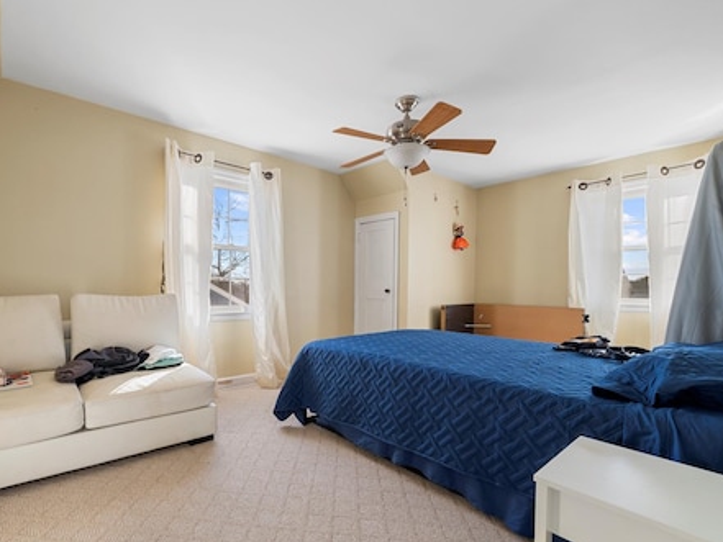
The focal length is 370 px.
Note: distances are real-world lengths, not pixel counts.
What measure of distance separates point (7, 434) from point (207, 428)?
1053 mm

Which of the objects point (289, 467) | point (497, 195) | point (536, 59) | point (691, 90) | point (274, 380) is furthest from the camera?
point (497, 195)

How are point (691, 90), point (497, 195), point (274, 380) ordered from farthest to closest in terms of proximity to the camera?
point (497, 195)
point (274, 380)
point (691, 90)

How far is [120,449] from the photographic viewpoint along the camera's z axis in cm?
188

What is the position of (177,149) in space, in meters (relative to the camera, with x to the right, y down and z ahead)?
(-1.66, -1.07, 3.16)

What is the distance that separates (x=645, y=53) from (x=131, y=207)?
3.69 meters

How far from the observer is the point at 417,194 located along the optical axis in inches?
183

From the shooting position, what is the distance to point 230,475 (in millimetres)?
1916

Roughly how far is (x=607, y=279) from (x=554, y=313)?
23.5 inches

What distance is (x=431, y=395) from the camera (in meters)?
1.97

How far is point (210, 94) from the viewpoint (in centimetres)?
272

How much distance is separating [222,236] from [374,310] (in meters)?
2.09

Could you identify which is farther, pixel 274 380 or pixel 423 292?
pixel 423 292

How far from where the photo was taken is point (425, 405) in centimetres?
199

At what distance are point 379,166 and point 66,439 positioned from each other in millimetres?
3790

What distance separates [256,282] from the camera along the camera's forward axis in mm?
3749

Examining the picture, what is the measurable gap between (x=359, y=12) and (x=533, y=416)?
209 cm

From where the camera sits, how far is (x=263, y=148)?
3869 mm

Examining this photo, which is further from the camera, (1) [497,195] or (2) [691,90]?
(1) [497,195]

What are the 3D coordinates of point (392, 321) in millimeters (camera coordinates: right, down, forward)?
(311, 637, 4608)

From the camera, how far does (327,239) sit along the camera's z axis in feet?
15.3

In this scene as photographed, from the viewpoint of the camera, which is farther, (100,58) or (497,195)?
(497,195)

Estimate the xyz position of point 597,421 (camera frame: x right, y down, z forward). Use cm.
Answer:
(85, 57, 153)
